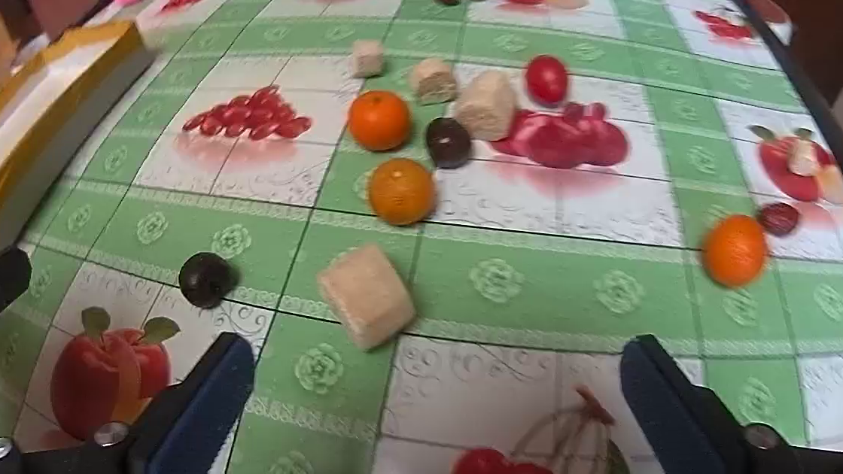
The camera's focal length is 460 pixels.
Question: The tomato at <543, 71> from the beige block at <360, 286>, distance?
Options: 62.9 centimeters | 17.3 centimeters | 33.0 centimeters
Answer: 17.3 centimeters

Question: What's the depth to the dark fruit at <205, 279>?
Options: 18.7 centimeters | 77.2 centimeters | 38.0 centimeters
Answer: 18.7 centimeters

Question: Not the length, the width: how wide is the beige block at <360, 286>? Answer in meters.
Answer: 0.027 meters.

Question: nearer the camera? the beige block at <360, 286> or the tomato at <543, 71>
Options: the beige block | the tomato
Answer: the beige block

